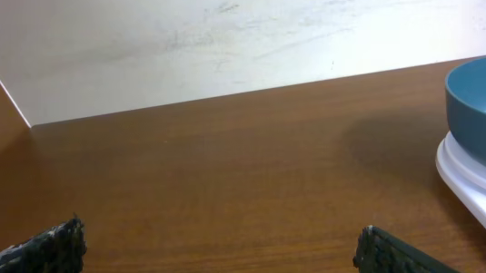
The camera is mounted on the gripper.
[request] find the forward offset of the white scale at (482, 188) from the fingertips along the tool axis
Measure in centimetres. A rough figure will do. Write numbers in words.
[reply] fifteen centimetres
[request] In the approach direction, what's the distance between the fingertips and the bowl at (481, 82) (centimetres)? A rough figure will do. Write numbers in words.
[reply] twenty-four centimetres
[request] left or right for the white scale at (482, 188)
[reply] right
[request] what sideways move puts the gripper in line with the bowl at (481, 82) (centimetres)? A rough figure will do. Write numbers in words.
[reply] right: twenty-seven centimetres
